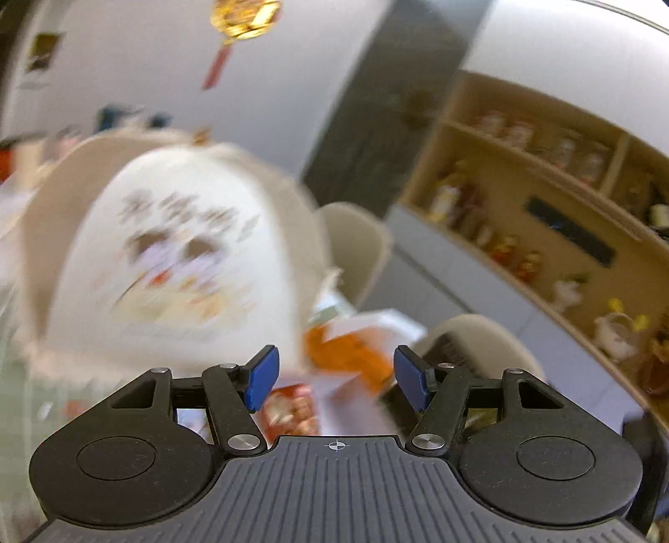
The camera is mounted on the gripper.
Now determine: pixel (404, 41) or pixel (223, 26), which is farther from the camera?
pixel (404, 41)
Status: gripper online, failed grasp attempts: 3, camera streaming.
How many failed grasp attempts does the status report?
The status reports 3 failed grasp attempts.
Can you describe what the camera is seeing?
Behind a black gripper with blue-tipped fingers is a blurry, tilted view of a room with beige chairs, a table with a green cloth, an open box holding a red packet, and wooden shelves of ornaments.
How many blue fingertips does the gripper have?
The gripper has two blue fingertips.
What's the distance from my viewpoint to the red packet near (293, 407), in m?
roughly 0.36 m
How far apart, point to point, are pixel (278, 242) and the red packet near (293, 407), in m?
roughly 0.22 m
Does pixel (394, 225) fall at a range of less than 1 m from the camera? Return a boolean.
false
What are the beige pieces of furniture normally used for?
Sitting on.
